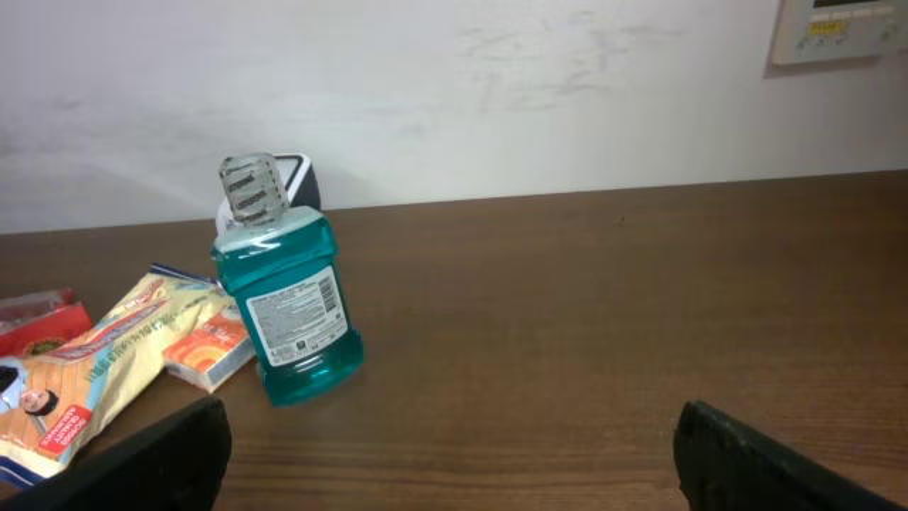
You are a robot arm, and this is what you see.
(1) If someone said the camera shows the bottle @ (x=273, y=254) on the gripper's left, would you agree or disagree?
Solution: agree
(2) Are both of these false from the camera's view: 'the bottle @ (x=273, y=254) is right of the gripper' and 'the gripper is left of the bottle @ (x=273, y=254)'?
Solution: yes
